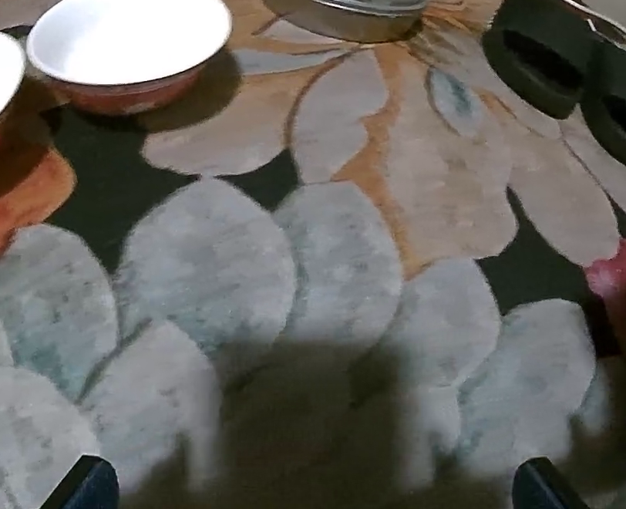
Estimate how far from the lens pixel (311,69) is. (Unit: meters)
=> 0.304 m
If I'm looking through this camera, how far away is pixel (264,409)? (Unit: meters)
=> 0.190 m
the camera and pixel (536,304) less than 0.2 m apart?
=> no
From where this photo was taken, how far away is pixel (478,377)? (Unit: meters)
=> 0.221 m
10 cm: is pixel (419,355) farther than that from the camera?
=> yes
